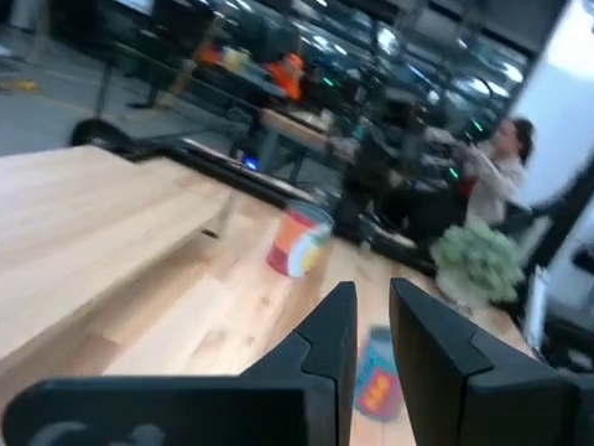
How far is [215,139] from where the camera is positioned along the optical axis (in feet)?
11.074

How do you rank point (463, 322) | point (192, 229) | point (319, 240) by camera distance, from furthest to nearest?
point (319, 240) → point (192, 229) → point (463, 322)

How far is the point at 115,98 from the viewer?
3451 mm

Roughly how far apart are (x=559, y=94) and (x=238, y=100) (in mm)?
2811

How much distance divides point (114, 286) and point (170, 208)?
170mm

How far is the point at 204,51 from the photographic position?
11.374 ft

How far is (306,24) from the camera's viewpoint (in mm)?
3586

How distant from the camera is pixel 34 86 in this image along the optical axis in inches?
123.96

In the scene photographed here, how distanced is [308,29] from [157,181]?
138.06 inches

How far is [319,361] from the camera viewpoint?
0.062 metres

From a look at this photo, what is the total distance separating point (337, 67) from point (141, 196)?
3510mm

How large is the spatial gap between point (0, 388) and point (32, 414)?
0.271 meters

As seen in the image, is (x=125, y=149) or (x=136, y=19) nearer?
(x=125, y=149)

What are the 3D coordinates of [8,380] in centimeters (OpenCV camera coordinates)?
(-17.2, 9.5, 25.4)

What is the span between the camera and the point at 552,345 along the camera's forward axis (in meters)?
0.722

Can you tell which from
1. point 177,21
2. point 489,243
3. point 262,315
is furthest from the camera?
point 177,21

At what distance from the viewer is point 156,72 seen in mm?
3614

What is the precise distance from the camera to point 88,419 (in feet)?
0.122

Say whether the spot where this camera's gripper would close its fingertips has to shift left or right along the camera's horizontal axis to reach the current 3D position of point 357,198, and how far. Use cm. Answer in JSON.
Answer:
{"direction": "right", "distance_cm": 9.6}

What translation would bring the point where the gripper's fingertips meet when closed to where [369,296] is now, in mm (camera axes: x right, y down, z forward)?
(82, 83, 447)

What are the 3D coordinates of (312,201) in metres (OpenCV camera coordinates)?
(0.032, -0.043, 0.798)

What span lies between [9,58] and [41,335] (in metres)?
3.501

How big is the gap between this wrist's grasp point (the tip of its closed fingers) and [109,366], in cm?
25.0

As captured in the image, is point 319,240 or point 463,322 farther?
point 319,240

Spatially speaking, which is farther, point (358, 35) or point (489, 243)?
point (358, 35)

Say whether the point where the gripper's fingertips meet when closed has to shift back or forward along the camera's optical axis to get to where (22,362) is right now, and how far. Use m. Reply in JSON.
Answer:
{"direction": "forward", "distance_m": 0.161}

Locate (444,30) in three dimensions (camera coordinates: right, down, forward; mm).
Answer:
(1342, -1747, 3523)
